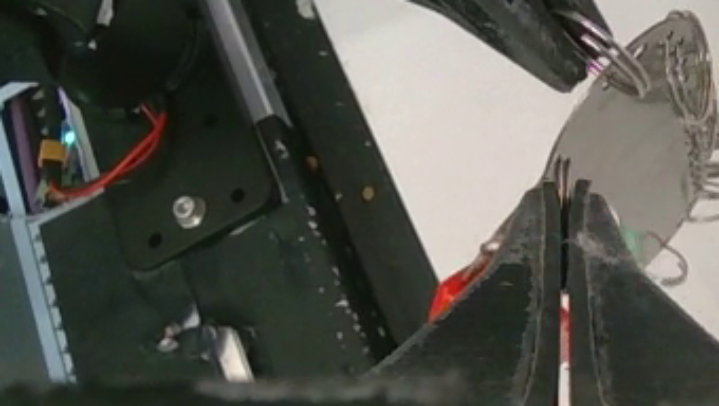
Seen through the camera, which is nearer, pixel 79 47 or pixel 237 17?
pixel 79 47

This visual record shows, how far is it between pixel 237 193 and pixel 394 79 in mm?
84

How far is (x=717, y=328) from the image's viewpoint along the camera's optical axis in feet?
1.11

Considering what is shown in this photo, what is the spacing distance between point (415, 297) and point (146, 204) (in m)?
0.13

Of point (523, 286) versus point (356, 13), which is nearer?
point (523, 286)

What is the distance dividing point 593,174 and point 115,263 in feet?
1.02

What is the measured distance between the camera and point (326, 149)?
42.6cm

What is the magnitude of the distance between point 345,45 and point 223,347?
14.3cm

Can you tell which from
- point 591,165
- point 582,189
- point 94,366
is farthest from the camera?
point 94,366

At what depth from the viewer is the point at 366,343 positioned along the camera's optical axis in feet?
1.26

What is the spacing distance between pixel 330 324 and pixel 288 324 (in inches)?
0.72

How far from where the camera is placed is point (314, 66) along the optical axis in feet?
1.44

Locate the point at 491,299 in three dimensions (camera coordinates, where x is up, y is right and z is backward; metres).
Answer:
(-0.010, 0.014, -0.099)

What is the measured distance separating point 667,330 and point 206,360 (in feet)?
1.10

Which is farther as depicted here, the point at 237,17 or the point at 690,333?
the point at 237,17

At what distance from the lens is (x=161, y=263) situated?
0.42 meters

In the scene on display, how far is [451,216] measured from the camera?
15.35 inches

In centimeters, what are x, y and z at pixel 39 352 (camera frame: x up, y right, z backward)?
(-6.1, -13.1, -43.6)

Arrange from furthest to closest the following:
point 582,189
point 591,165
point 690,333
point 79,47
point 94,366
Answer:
point 94,366 > point 79,47 > point 591,165 > point 582,189 > point 690,333

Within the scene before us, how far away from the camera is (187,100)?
0.44 meters

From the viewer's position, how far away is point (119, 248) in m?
0.44

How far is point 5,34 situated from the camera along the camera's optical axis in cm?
34.6

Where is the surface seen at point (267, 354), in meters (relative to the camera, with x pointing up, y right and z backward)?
(-0.061, -0.035, -0.400)
